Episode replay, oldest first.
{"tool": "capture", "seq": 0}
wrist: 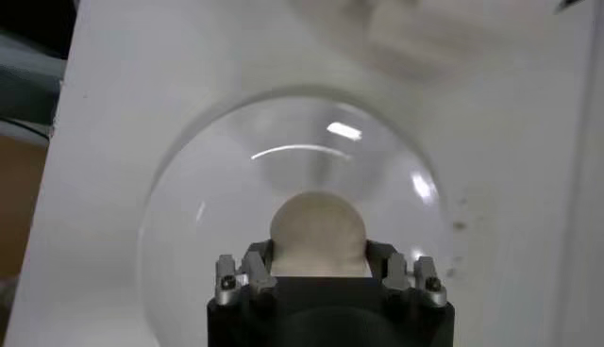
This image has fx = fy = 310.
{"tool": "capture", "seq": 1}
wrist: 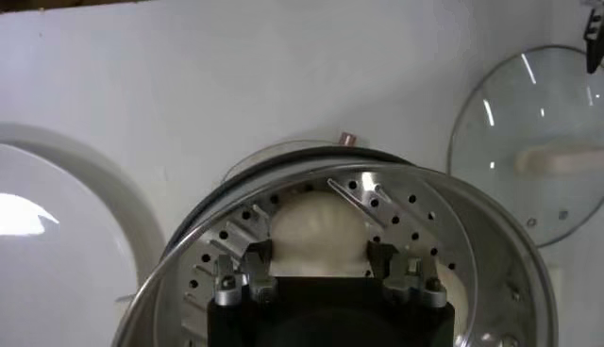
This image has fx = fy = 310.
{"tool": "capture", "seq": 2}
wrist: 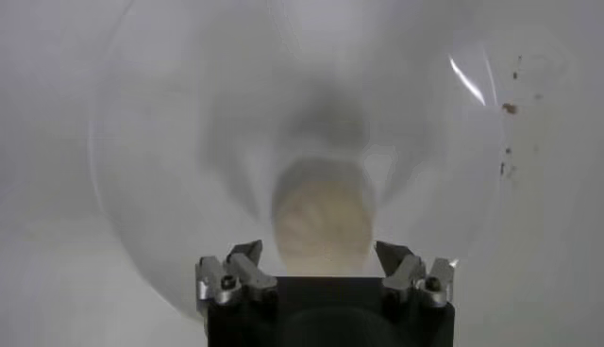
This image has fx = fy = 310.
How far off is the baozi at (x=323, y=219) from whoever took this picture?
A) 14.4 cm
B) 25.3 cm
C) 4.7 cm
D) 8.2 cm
B
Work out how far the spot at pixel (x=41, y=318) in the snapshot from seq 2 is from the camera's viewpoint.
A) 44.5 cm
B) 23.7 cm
B
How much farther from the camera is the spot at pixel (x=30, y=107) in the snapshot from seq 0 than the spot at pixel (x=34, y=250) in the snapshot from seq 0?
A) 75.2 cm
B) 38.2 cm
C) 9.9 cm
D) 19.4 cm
B
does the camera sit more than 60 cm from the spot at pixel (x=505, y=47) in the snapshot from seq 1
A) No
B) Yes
A
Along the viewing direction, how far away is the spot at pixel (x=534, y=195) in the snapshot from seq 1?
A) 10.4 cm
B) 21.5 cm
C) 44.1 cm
C
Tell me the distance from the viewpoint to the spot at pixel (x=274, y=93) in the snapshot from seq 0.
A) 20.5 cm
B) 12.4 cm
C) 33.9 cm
C
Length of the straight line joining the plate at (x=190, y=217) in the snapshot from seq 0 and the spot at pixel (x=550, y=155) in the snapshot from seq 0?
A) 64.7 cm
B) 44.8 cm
B
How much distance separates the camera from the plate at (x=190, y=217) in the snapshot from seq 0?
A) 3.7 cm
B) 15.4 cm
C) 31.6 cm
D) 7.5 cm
C
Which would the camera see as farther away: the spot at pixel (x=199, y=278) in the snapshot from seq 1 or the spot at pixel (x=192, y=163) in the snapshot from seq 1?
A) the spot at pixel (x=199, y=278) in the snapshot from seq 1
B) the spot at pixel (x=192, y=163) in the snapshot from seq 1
B
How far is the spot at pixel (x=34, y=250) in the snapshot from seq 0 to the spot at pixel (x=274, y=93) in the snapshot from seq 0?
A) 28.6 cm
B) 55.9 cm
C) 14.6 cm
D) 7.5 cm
A
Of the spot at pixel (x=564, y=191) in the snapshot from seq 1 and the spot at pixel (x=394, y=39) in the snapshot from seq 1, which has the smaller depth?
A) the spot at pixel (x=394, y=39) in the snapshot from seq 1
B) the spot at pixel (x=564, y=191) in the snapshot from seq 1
A
